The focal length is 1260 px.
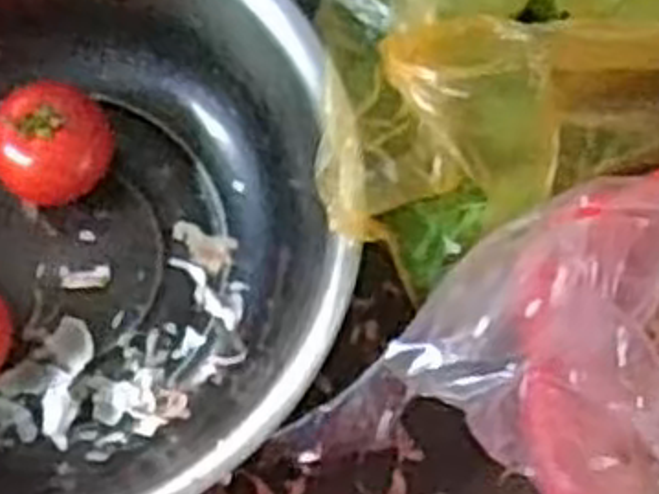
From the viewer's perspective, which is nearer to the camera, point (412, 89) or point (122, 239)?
point (412, 89)

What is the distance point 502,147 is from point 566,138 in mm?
47

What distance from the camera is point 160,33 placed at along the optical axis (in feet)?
2.573

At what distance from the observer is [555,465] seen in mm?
604

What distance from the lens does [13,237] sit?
777 mm

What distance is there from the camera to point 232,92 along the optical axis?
775 mm

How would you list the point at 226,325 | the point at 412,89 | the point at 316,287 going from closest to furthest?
the point at 412,89 → the point at 316,287 → the point at 226,325

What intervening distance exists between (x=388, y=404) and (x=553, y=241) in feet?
0.391

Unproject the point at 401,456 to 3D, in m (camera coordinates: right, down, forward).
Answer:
(0.042, 0.123, 0.735)

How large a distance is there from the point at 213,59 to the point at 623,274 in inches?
11.43

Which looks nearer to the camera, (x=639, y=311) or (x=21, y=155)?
(x=639, y=311)

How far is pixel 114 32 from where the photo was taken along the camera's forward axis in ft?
2.593

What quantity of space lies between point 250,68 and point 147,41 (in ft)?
0.251

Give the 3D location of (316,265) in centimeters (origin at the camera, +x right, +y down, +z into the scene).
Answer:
(-0.7, 1.0, 69.1)

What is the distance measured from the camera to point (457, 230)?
2.235ft

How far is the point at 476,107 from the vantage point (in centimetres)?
68.3

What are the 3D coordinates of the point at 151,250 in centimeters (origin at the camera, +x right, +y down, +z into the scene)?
(-11.1, 0.2, 77.8)

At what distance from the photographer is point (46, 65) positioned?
0.794 meters

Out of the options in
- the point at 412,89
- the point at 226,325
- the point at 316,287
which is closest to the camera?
the point at 412,89

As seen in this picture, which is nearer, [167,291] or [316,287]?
[316,287]

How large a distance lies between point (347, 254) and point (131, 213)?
0.183 metres

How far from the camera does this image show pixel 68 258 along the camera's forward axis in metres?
0.774

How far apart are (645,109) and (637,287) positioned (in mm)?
140
